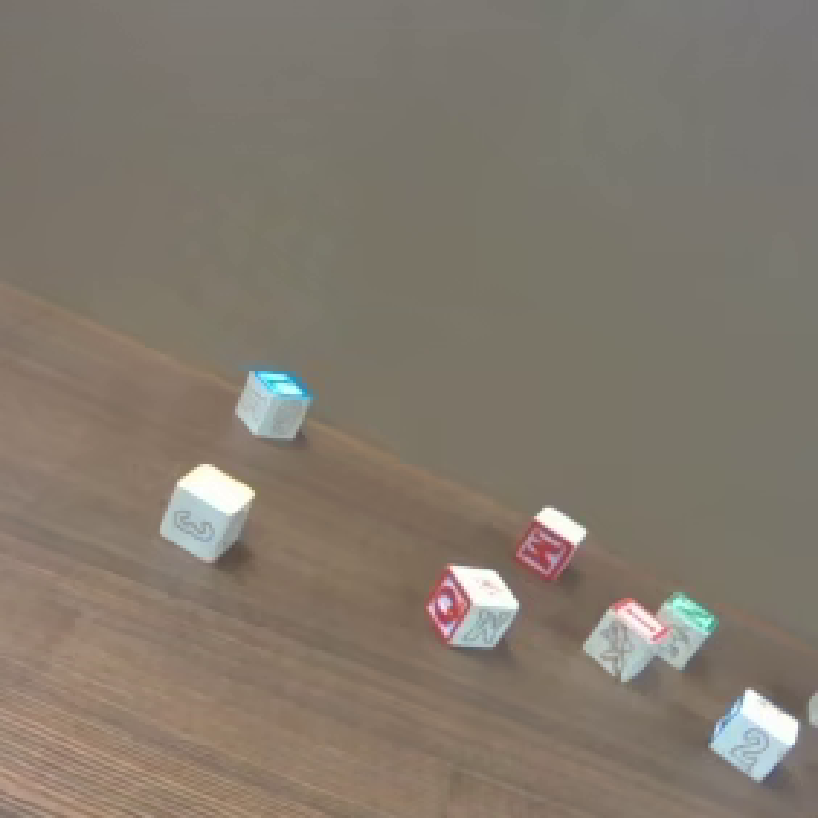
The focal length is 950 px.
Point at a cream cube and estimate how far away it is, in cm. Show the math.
Location: (210, 509)
Endpoints: (188, 548), (225, 476)
Size in pixels = √((225 − 188)² + (548 − 476)²) = 81 px
Actual size ≈ 3.8 cm
Depth = focal length × actual size ÷ size in pixels = 950 × 3.8 ÷ 81 = 44.6 cm
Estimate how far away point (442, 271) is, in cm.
58.0
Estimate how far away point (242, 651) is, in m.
0.398
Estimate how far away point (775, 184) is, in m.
0.536
